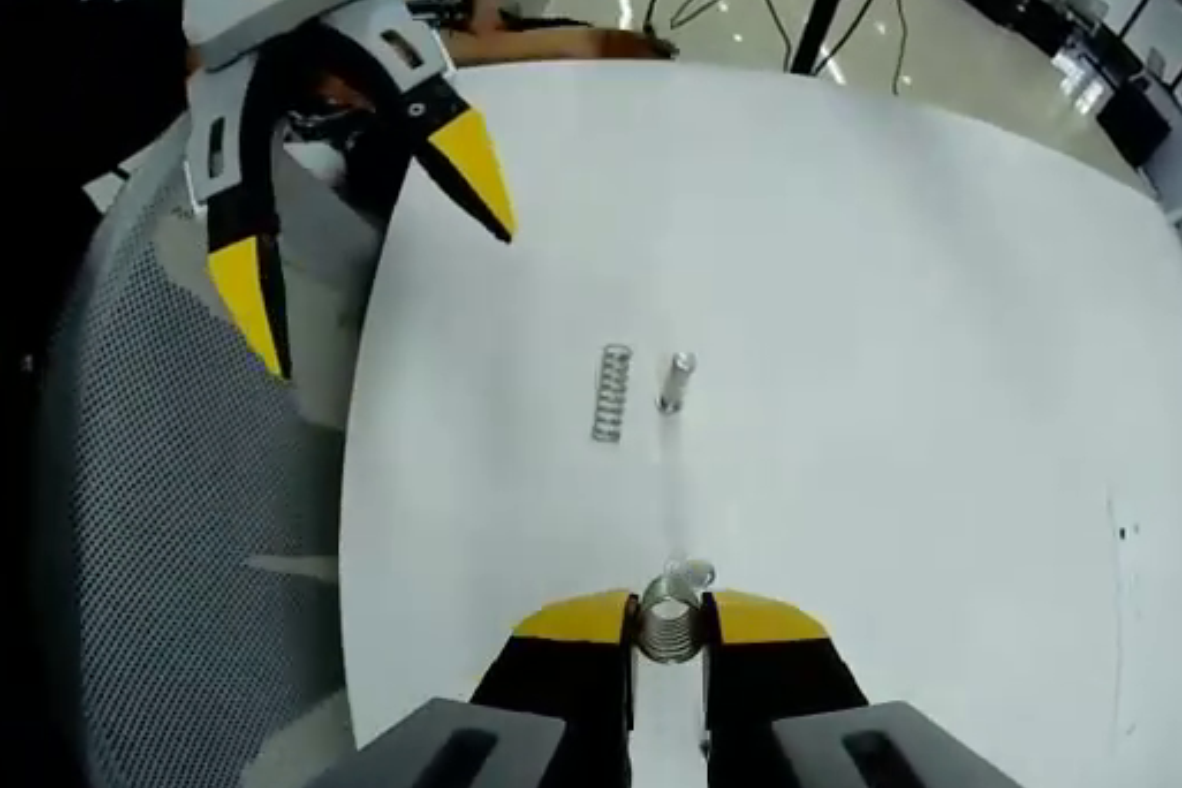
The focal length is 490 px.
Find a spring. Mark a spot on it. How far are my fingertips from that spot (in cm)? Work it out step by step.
Where the fingertips would meet: pixel (667, 605), depth ≈ 12.5 cm
Spring: pixel (616, 360), depth ≈ 27.2 cm
Ahead = object depth - fingertip depth = 27.2 - 12.5 = 14.7 cm
Right of the fingertips ≈ -2.4 cm
Down from the fingertips ≈ -7.4 cm
Straight-line distance = sqrt(ahead^2 + right^2 + down^2) = sqrt(14.7^2 + (-2.4)^2 + (-7.4)^2) = 16.6 cm
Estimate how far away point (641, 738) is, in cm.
19.7
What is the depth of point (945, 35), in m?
2.06
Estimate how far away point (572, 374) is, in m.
0.27
